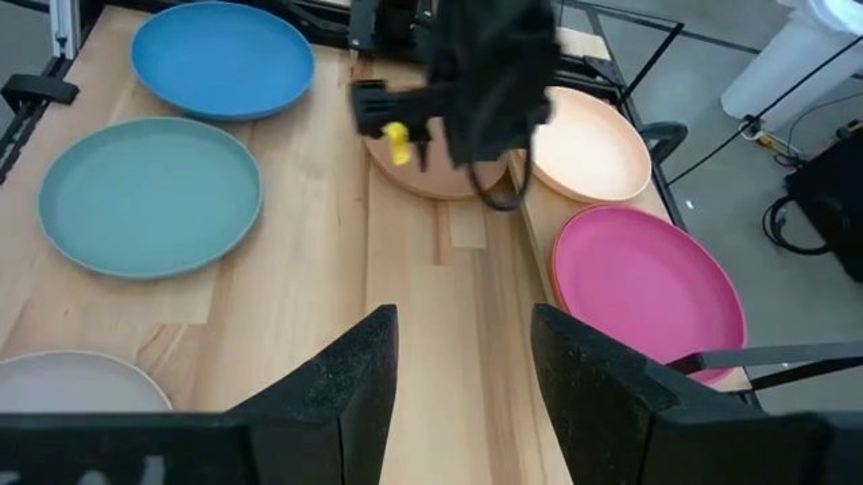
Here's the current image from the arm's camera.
> lateral/vertical alignment correction for the grey plate seen at 68,377
I need it in inches.
Left: 11.1 inches and down: 6.0 inches.
> What is the depth gap between the gripper fingertips and the grey plate seen at 68,377, along the approach direction only? I need it in inches.
6.8 inches.
